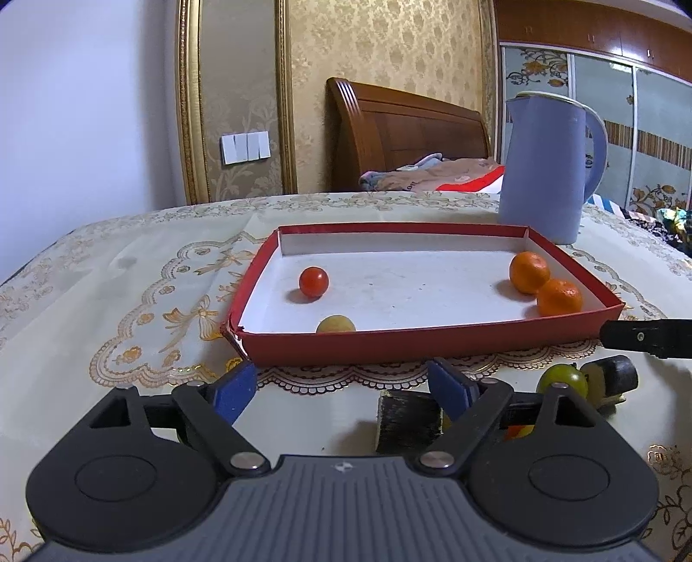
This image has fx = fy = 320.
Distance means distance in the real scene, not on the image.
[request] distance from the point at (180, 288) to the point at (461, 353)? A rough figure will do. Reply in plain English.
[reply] Approximately 11 in.
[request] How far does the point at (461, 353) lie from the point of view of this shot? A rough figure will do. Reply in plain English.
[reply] It's 8 in away.
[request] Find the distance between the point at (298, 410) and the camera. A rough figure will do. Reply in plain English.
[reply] Estimated at 7 in.
